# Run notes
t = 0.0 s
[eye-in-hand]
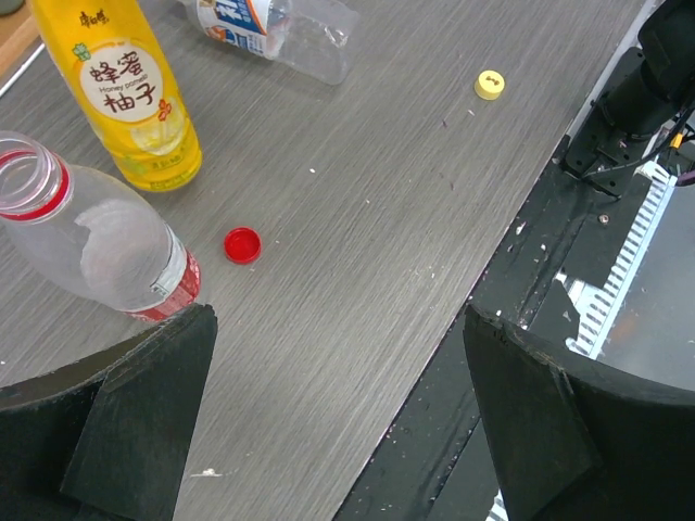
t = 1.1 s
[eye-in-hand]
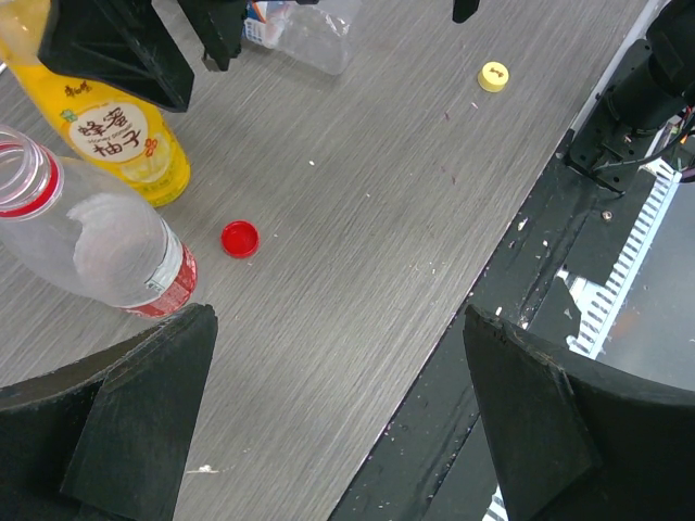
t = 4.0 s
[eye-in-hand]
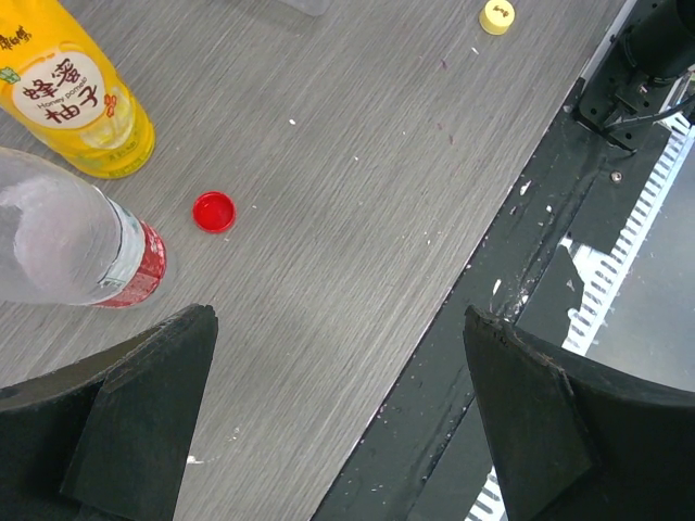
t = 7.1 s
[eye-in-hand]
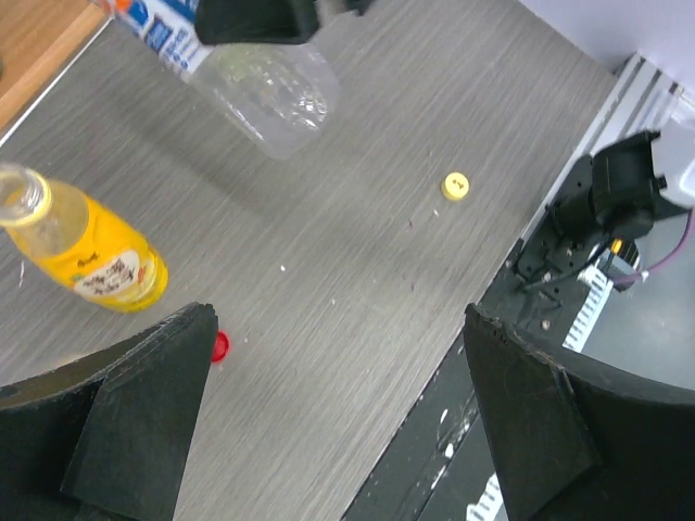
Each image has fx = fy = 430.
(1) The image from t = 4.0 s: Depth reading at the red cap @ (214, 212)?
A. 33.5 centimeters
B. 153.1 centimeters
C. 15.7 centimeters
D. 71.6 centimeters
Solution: A
